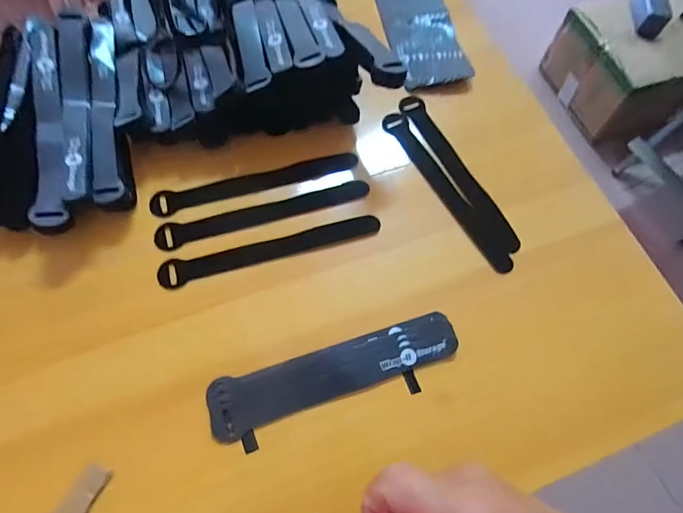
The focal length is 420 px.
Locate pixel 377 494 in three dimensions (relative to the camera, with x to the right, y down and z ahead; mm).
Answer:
(18, 120, 203)

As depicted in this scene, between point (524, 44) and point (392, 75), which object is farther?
point (524, 44)

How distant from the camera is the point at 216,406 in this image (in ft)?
1.011

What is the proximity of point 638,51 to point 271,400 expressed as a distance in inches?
46.62

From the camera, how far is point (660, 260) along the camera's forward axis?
43.01 inches

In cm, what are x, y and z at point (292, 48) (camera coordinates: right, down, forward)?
(-4.4, -18.1, 37.4)

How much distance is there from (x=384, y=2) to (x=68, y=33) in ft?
1.106

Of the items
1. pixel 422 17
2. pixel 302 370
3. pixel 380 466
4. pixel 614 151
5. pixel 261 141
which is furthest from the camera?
pixel 614 151

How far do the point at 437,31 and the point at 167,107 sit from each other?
31.6 cm

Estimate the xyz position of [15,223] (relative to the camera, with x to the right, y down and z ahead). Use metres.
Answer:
(-0.280, -0.028, 0.356)

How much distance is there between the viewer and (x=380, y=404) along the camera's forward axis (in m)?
0.320

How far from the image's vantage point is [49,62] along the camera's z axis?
0.376 metres

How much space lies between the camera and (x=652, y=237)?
42.13 inches

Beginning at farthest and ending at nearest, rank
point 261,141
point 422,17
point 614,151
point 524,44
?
1. point 524,44
2. point 614,151
3. point 422,17
4. point 261,141

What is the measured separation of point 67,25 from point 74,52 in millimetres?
24

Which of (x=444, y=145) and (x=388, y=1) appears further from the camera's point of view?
(x=388, y=1)

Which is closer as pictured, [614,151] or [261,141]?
[261,141]

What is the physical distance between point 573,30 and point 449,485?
3.982 feet

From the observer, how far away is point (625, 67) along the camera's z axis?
1.025 meters

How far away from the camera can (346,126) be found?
42.3cm

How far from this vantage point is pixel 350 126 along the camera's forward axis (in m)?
0.422

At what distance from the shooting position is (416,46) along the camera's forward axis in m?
0.484

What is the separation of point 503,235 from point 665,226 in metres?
0.923
